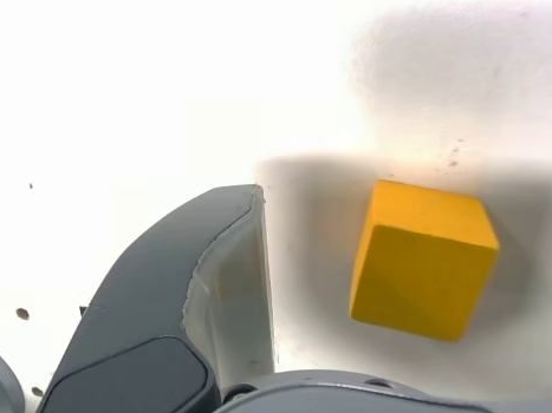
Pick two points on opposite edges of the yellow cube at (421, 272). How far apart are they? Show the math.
Actual size ≈ 5.4 cm
Edge pixels: (408, 331), (441, 191)
Size in the image = √((441 - 408)² + (331 - 191)²) = 144 px
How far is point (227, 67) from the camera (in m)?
0.17
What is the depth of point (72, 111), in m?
0.20
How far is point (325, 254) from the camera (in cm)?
20.4
